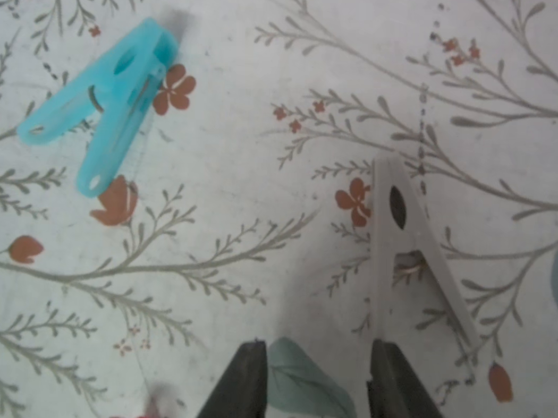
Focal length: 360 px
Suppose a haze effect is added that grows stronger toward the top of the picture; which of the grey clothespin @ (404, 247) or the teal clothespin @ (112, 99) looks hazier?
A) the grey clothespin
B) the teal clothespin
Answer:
B)
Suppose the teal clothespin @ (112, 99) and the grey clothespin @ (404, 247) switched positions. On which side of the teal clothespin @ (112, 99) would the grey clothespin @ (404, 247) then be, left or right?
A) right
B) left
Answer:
B)
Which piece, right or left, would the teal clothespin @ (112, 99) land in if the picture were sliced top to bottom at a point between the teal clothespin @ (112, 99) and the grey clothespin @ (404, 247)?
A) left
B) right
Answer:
A)
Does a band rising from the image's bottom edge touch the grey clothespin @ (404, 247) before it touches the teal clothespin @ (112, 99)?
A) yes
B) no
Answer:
A)
